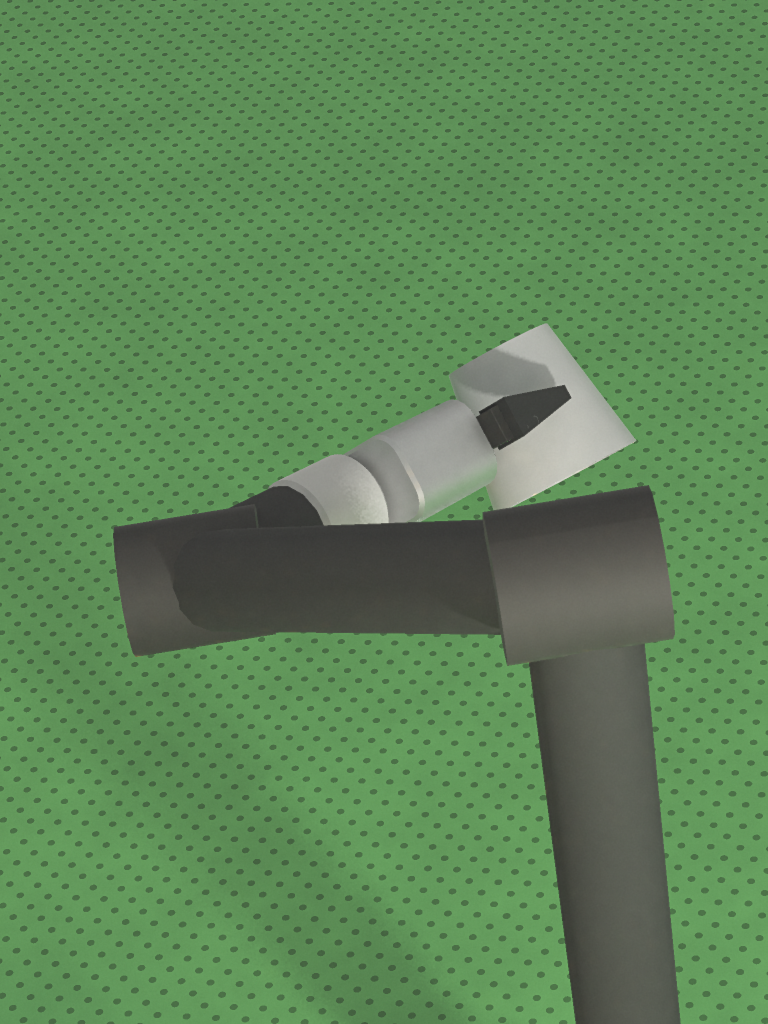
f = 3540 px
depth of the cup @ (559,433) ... 6.2 ft
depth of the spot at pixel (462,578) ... 5.0 ft
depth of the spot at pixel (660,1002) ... 5.5 ft
